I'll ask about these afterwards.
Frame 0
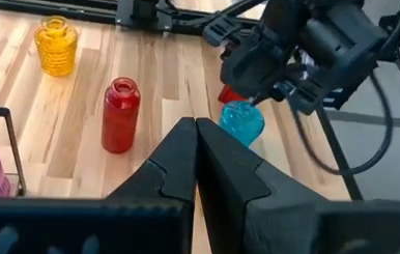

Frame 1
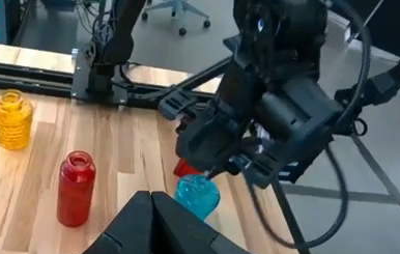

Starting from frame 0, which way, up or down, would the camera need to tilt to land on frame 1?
up
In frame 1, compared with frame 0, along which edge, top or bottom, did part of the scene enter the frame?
top
